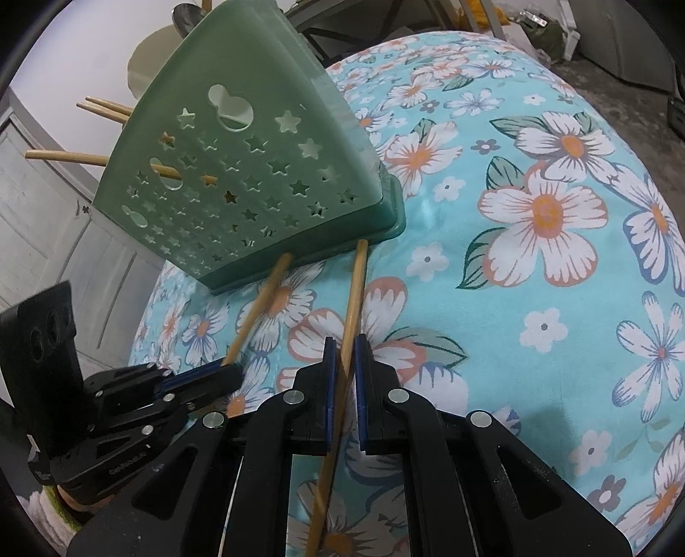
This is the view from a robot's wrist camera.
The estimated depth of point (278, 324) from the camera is 15.3 cm.
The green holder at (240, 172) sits 11.5 cm from the camera.
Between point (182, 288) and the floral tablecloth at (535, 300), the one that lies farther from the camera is point (182, 288).
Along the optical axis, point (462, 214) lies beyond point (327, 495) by 3.1 cm.
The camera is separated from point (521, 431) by 6.6 cm.
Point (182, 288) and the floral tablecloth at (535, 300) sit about 32.0 cm from each other.
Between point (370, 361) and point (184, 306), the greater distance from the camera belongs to point (184, 306).
